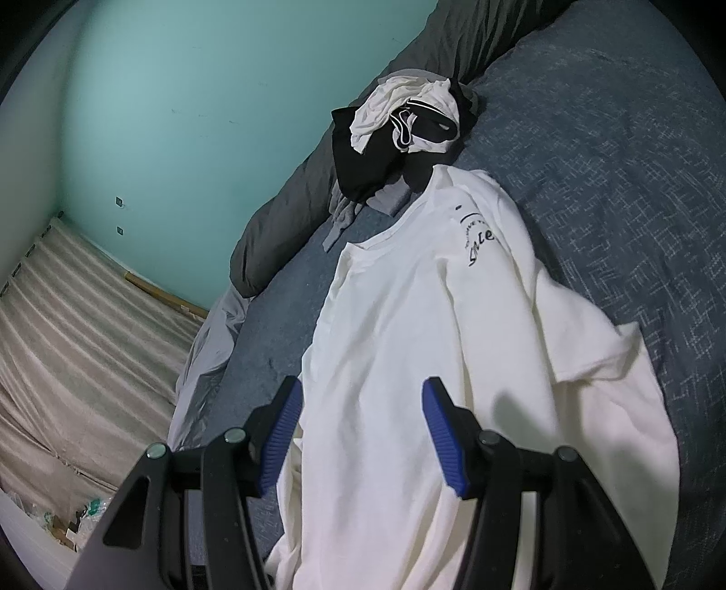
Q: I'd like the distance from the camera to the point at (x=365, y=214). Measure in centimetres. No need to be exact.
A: 59
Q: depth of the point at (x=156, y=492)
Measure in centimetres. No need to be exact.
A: 5
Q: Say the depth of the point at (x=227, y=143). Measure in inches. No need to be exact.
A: 39
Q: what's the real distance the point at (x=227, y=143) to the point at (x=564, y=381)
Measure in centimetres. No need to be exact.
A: 140
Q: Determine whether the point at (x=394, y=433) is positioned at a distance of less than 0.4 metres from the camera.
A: yes
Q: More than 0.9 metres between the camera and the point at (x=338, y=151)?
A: no
